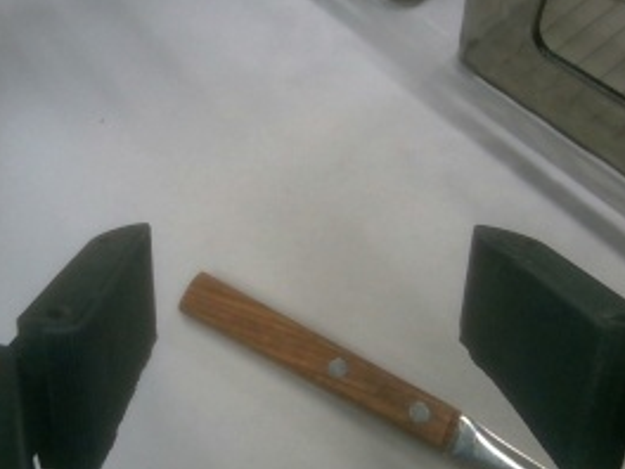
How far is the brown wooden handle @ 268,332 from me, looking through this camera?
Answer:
I'd estimate 17.1 cm.
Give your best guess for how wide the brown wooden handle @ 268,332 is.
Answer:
1.3 cm, roughly.
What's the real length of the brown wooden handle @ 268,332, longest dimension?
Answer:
close to 9.7 cm
